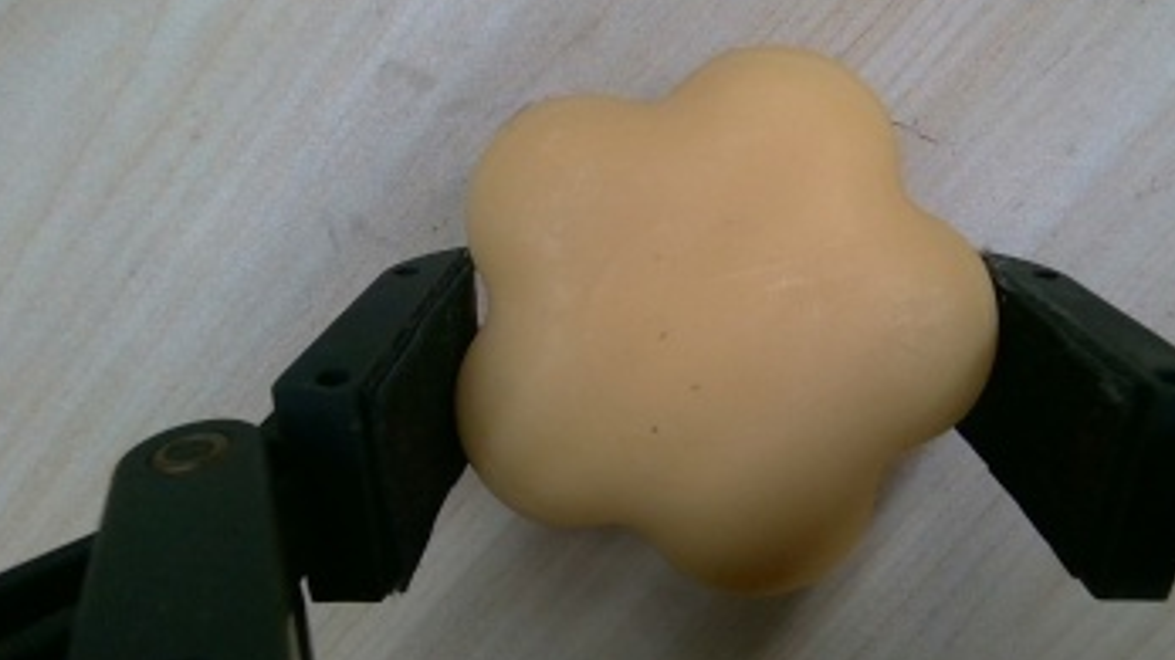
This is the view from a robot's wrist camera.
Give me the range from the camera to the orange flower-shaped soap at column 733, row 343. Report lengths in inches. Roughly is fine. 3
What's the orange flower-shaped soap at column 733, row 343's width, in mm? 55
